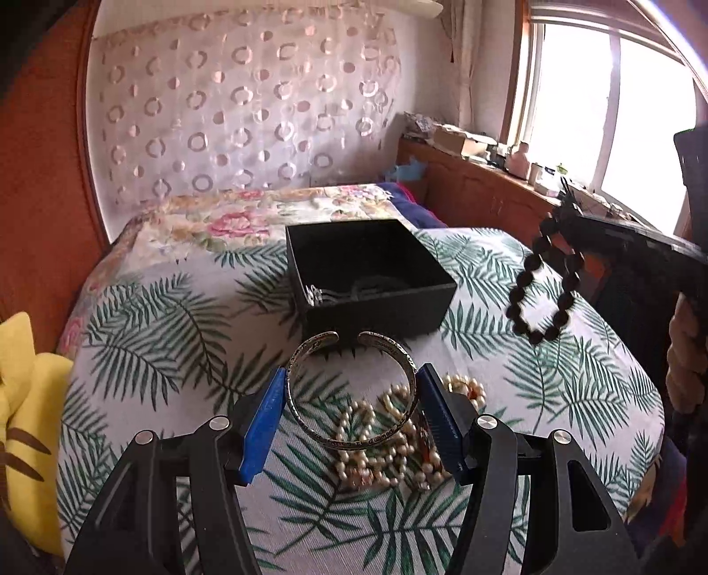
Operator: What's the depth of point (303, 473) in this frame?
[a] 11.4 inches [b] 5.8 inches [c] 22.7 inches
Robot: [b] 5.8 inches
Operator: Depth to point (419, 459), please.
[a] 3.0 inches [b] 0.7 inches [c] 6.2 inches [d] 1.4 inches
Robot: [c] 6.2 inches
Operator: Is point (559, 136) farther from the camera than point (262, 413), or is it the other way around?
[a] point (262, 413) [b] point (559, 136)
Robot: [b] point (559, 136)
Operator: Point (398, 94) vs point (435, 498): is the first one nearer the camera?
[a] No [b] Yes
Robot: [a] No
Operator: the depth at point (522, 177)?
[a] 31.7 inches [b] 51.9 inches
Robot: [b] 51.9 inches
